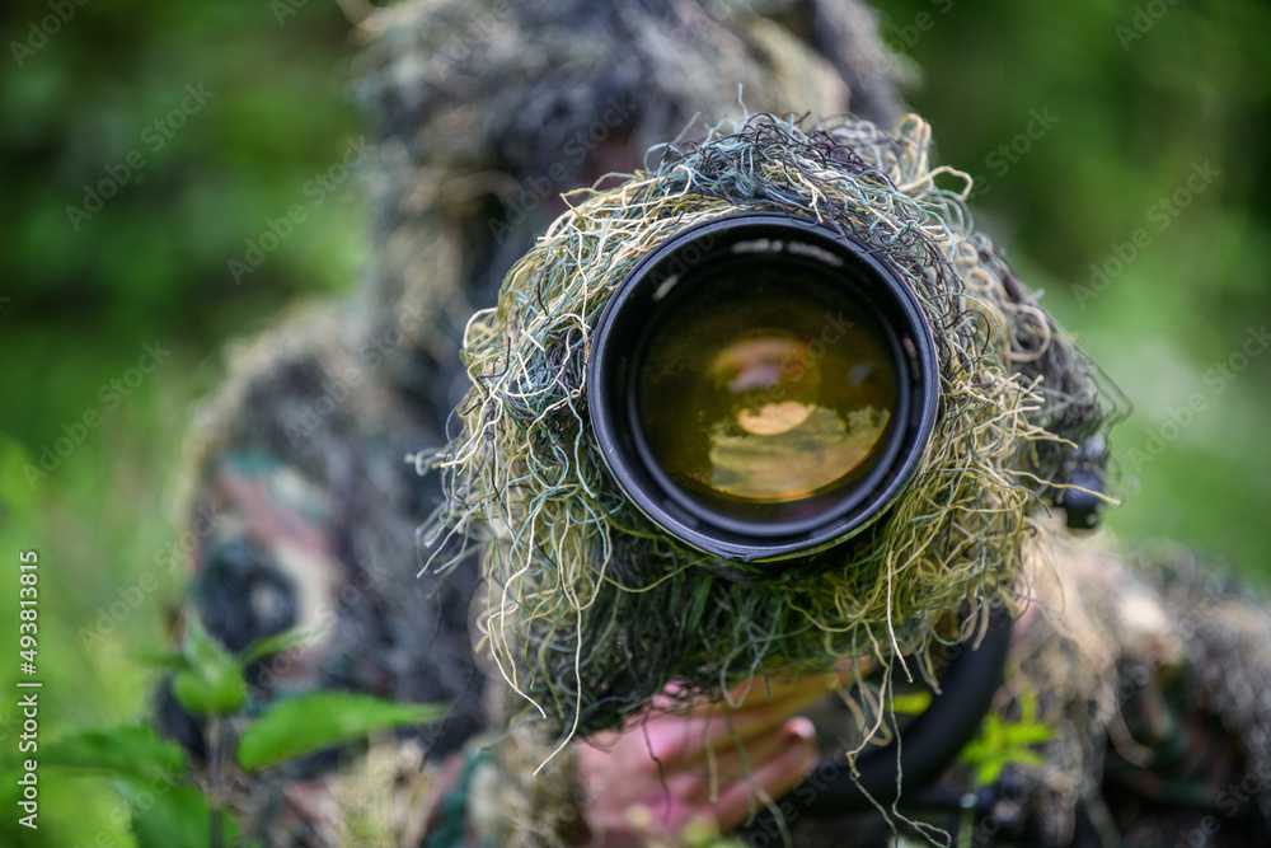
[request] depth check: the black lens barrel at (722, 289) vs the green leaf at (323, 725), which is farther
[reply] green leaf
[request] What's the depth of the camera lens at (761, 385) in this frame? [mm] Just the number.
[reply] 533
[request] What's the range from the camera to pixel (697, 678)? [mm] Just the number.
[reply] 536
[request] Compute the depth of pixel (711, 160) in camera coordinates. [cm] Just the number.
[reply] 50.2
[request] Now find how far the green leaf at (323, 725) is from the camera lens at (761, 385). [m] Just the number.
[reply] 0.262
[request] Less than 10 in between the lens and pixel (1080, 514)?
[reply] No.
